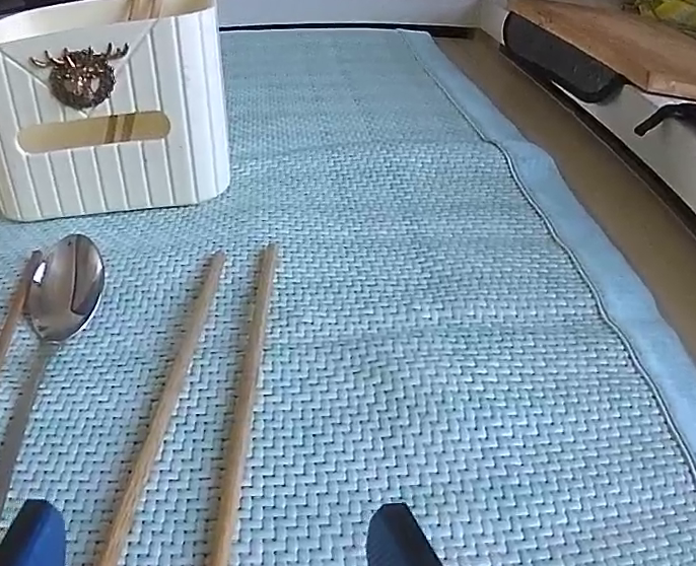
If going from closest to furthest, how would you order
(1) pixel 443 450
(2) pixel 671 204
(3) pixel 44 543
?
(3) pixel 44 543 < (1) pixel 443 450 < (2) pixel 671 204

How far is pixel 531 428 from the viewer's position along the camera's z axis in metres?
0.249

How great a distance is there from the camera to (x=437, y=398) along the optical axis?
256 mm

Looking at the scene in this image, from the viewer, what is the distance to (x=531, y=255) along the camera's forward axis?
1.171 feet

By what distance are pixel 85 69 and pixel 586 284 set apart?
0.306 m

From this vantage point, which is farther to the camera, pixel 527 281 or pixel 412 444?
pixel 527 281

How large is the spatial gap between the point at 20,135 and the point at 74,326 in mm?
144

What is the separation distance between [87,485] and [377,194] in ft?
0.883

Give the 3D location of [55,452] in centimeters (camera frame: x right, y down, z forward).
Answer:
(-11.5, 6.7, 22.1)

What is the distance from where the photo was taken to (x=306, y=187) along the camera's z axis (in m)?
0.413

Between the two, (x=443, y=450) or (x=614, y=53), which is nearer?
(x=443, y=450)

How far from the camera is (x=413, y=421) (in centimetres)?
24.7

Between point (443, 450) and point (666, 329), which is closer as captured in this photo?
point (443, 450)

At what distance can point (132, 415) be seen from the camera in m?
0.242

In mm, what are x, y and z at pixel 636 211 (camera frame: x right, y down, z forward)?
(212, -55, 419)

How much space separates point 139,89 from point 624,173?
372mm

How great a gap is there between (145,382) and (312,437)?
7.9cm

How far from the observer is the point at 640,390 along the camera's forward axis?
0.883 ft

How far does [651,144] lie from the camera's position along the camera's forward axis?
0.425 meters

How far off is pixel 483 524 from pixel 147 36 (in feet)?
0.972

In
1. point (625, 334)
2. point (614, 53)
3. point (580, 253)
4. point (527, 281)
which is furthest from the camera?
point (614, 53)

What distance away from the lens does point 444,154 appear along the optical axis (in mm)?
448

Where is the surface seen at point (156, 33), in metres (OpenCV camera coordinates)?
(-0.100, -0.142, 0.319)
